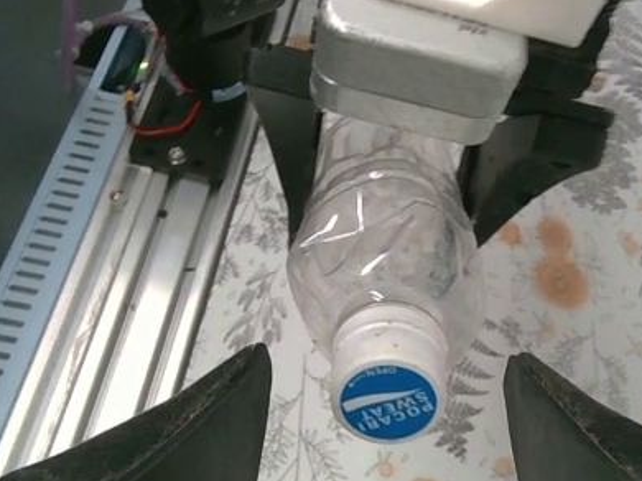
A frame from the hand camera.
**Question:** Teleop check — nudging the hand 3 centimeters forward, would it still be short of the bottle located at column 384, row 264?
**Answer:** Yes

